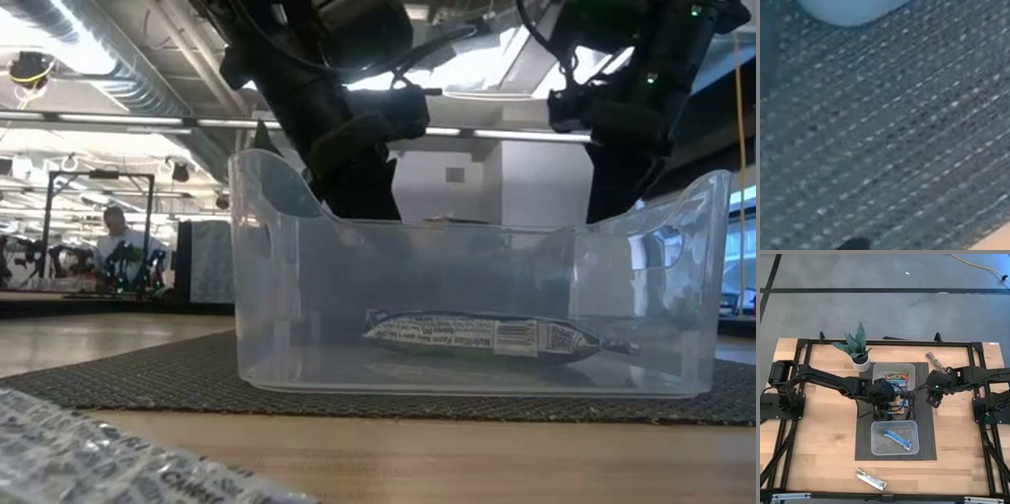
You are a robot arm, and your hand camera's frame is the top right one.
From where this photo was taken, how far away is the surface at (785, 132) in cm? Roughly 21.0 cm
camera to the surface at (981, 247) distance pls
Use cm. Roughly 20.3 cm
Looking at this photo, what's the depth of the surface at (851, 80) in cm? Roughly 21.2 cm
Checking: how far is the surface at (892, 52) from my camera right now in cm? Roughly 21.4 cm
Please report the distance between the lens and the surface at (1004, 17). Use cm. Roughly 21.6 cm
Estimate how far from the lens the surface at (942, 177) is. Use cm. Roughly 20.6 cm
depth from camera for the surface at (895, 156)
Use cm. Roughly 20.8 cm
